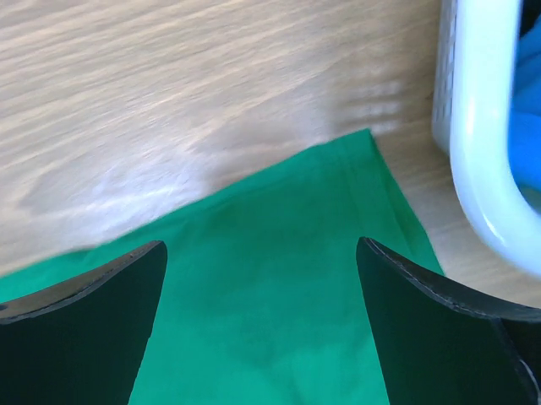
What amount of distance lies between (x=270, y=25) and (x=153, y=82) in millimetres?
70

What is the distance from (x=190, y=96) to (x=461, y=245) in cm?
17.6

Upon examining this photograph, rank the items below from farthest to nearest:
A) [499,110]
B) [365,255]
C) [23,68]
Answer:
1. [23,68]
2. [365,255]
3. [499,110]

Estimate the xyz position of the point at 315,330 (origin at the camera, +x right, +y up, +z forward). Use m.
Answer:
(0.026, -0.075, 0.199)

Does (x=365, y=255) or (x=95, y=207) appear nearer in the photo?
(x=365, y=255)

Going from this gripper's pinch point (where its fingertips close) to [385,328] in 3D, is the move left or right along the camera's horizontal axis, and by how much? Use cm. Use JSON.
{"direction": "right", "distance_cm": 4.4}

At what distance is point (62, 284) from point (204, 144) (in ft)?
0.364

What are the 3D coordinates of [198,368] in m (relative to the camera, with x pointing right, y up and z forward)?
(-0.045, -0.100, 0.204)

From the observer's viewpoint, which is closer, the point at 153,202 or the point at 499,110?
the point at 499,110

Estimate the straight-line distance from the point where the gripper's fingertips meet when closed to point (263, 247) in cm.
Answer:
4.4

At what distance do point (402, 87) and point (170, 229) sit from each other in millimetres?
152

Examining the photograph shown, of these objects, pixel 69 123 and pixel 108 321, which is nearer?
pixel 108 321

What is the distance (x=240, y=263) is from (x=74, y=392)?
0.118 m

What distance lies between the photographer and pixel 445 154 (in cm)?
18.6

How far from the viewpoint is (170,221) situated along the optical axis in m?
0.192

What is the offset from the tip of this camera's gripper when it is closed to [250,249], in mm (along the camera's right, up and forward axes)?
(-7, -6, 44)

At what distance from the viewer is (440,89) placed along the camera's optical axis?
6.62 inches

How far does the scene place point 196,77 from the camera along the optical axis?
18.2 cm

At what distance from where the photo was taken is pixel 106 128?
18.6cm

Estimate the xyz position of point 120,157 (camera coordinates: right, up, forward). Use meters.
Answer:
(-0.086, 0.027, 0.188)

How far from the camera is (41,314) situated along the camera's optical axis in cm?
7.1

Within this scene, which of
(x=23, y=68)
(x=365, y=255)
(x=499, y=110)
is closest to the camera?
(x=499, y=110)

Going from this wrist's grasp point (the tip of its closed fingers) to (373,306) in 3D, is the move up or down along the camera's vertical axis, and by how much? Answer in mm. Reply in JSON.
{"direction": "down", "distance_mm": 20}

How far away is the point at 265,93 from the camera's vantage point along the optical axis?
18.3cm

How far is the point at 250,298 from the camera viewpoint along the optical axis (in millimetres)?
197

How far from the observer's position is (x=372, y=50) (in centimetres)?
17.9

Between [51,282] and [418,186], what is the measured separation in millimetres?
221
